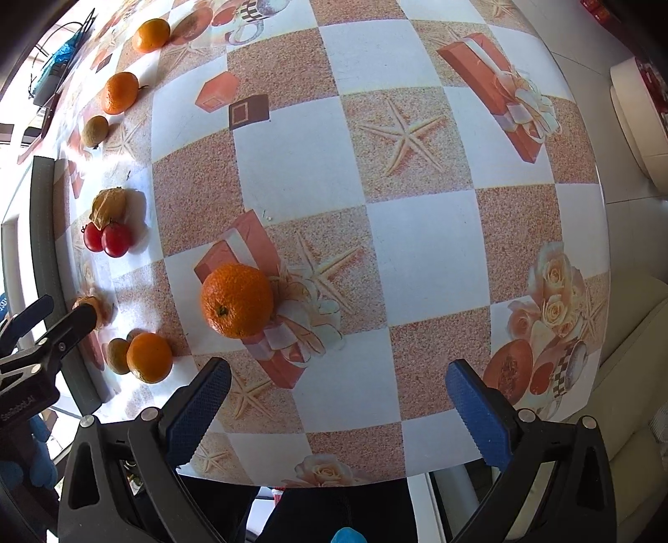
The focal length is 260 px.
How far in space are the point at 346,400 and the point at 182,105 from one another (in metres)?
0.274

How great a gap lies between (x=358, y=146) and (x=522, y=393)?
9.18 inches

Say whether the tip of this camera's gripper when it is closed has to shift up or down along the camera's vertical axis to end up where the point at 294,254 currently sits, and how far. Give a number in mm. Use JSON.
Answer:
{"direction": "up", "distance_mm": 56}

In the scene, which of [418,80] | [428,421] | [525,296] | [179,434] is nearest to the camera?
[179,434]

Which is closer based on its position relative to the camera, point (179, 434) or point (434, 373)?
point (179, 434)

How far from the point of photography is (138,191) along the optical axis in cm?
16.3

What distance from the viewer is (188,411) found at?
2.77 inches

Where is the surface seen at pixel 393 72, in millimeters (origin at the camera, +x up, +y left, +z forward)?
(149, -40, 131)

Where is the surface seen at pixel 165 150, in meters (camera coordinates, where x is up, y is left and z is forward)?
(0.111, 0.141, 0.155)

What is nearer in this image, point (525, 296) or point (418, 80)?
point (418, 80)

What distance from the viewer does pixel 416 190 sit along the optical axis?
147 millimetres

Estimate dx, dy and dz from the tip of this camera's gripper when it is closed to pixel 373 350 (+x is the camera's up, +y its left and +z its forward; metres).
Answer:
(-0.007, -0.023, 0.040)

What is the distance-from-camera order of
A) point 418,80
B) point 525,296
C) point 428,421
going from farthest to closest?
1. point 428,421
2. point 525,296
3. point 418,80

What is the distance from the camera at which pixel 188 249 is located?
168 millimetres

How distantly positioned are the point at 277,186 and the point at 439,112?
0.395 ft

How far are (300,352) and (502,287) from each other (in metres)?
0.149

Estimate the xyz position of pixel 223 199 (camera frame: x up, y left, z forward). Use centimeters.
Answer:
(5.9, 7.9, 15.9)

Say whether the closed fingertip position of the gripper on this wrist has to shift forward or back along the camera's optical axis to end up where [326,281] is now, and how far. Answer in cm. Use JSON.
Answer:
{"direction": "forward", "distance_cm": 3.4}

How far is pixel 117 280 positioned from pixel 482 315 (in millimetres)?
313

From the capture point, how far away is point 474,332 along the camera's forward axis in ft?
0.525

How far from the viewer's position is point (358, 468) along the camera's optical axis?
0.634ft

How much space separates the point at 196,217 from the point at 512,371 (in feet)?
0.886

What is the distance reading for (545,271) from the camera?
14.6 cm

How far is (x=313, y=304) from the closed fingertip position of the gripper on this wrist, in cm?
4.7

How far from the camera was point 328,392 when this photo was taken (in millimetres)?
178

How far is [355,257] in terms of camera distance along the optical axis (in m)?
0.158

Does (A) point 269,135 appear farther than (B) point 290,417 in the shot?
No
